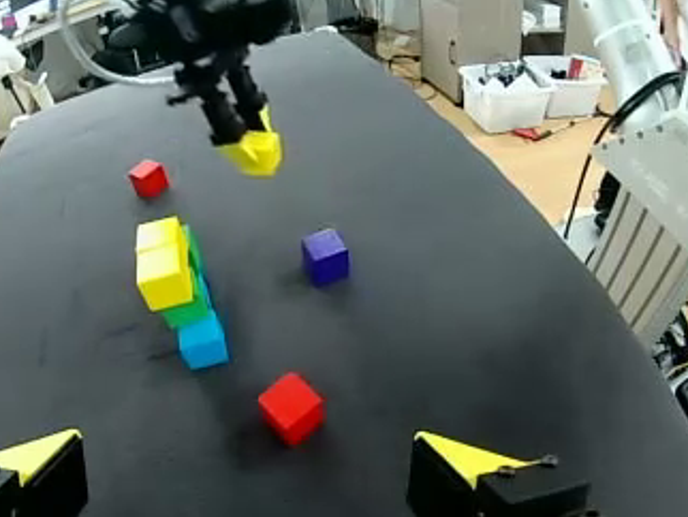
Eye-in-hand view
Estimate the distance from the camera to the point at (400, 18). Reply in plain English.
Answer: It's 2.442 m away.
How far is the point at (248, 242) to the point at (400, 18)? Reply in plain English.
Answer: That's roughly 2.522 m.
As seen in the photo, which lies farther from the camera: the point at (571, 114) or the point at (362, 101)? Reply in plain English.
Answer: The point at (571, 114) is the farther one.
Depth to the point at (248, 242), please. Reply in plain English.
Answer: I'd estimate 0.418 m.
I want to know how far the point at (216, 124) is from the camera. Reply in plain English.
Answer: Approximately 0.341 m.
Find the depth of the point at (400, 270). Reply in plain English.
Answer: The point at (400, 270) sits about 0.388 m away.
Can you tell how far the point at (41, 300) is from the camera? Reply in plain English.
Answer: Somewhere near 0.372 m.
